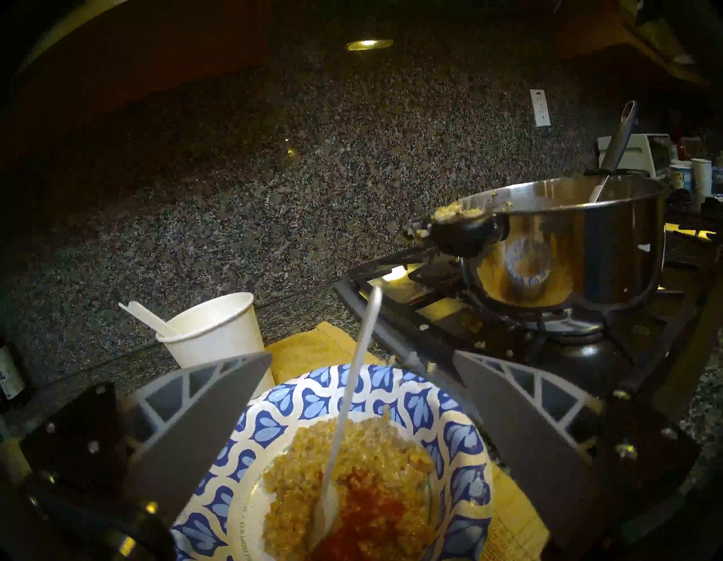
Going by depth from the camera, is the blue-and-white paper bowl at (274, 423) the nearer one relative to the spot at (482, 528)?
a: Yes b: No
b
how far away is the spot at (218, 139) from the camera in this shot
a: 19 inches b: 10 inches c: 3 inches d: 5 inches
a
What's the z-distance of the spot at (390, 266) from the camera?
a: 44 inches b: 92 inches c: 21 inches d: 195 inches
c
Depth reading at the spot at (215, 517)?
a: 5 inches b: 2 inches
a
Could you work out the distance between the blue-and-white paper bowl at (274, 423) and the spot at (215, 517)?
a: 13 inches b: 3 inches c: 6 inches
b
